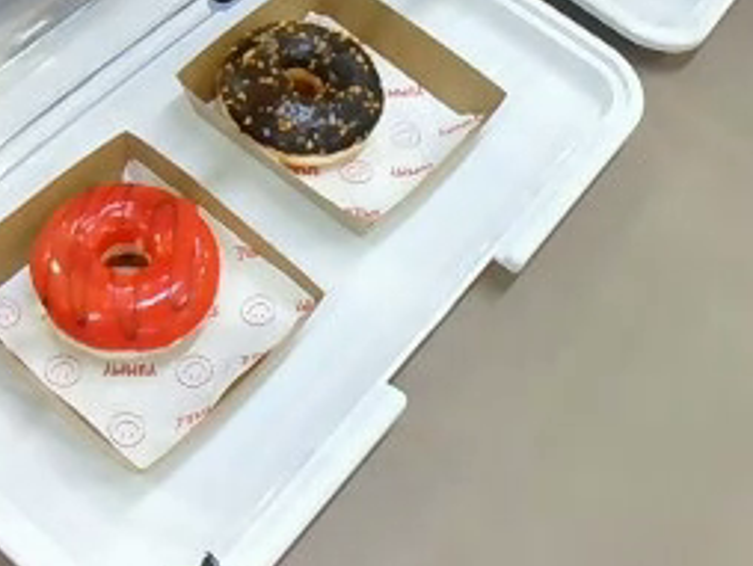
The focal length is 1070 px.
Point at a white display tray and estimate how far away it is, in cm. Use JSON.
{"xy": [93, 528], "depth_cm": 45.9}
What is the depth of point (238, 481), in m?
0.486
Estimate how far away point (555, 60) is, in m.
0.664
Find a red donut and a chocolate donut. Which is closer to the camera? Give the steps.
Red donut: pixel (125, 262), depth: about 51.2 cm
Chocolate donut: pixel (297, 87), depth: about 59.3 cm
Compare the depths: 51.2 < 59.3
Answer: red donut
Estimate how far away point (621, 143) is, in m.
0.629
